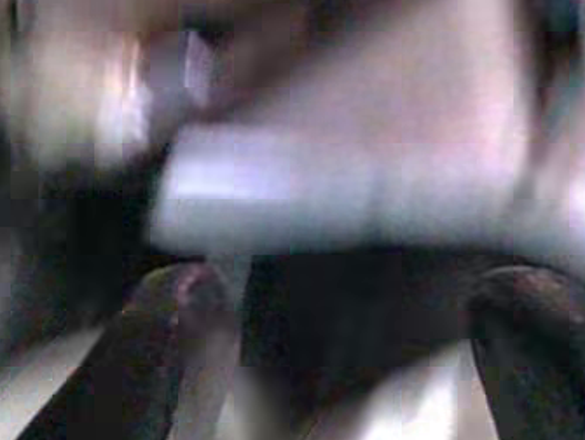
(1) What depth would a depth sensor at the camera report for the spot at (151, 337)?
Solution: The depth is 7.5 centimetres.
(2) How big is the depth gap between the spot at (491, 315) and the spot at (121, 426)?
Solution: I'd say 2.7 centimetres.
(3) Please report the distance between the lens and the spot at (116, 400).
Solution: The camera is 6.7 centimetres from the spot at (116, 400).
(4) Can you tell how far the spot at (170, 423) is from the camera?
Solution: Looks like 6.7 centimetres.
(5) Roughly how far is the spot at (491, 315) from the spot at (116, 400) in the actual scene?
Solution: I'd say 4.9 centimetres.
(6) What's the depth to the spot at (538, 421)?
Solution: About 7.7 centimetres from the camera.
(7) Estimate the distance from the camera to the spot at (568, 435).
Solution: The camera is 7.0 centimetres from the spot at (568, 435).
